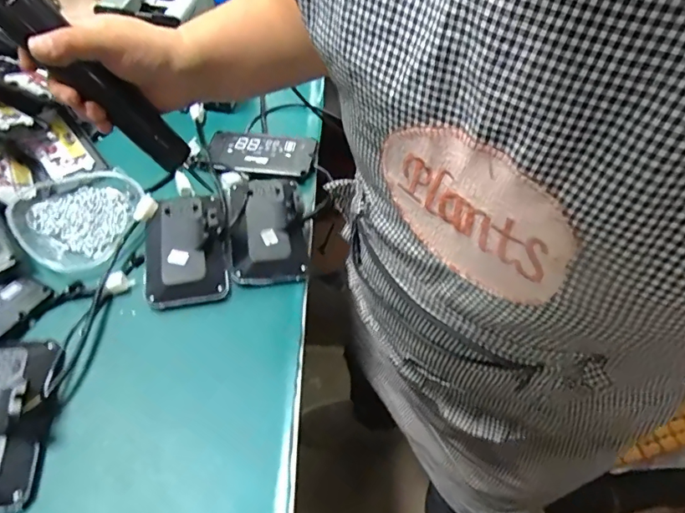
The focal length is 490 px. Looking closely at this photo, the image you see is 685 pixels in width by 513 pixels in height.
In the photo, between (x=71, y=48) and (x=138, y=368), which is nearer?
(x=71, y=48)

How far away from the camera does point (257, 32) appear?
1.403ft

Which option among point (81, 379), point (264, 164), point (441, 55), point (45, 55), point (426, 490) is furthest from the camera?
point (426, 490)

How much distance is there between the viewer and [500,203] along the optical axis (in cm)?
25.2

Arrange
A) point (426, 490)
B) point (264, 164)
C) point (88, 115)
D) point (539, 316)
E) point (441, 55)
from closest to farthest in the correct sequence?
point (441, 55) → point (539, 316) → point (88, 115) → point (264, 164) → point (426, 490)

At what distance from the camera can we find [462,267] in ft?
0.998

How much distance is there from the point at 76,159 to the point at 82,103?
310 millimetres

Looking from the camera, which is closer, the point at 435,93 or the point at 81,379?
the point at 435,93

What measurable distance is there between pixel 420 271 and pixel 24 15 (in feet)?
1.137

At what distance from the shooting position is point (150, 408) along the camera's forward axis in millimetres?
493

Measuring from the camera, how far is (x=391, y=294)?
0.413 meters

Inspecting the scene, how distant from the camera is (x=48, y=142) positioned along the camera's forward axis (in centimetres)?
65.1

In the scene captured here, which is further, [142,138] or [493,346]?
[142,138]

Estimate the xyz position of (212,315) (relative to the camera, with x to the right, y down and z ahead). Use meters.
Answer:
(-0.148, 0.067, 0.546)

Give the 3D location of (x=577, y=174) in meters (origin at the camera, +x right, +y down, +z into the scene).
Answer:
(0.104, -0.036, 0.220)

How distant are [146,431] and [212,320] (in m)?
0.131

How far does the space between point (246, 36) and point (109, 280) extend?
11.96 inches

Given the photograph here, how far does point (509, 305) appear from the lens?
0.290 metres

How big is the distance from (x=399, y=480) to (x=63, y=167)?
996mm

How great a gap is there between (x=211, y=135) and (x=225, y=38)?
12.40 inches

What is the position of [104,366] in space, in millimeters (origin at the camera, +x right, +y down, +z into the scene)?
(-247, 114, 496)

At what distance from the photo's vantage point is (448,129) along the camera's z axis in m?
0.254

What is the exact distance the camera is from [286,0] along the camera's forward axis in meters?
0.429
